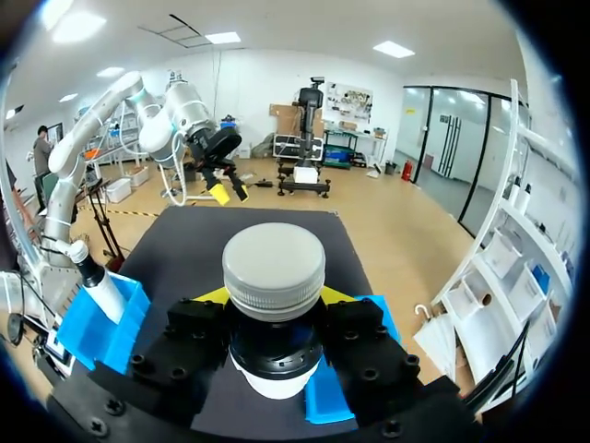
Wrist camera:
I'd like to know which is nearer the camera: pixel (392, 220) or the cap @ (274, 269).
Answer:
The cap @ (274, 269).
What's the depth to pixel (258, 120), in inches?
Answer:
About 146.7 inches.
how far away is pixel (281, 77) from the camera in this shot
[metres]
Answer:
About 3.268 metres.
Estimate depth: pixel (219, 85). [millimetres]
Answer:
About 3244 millimetres.
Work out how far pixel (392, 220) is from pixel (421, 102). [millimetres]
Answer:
About 3060 millimetres.
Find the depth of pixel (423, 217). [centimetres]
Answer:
About 237.0 centimetres.
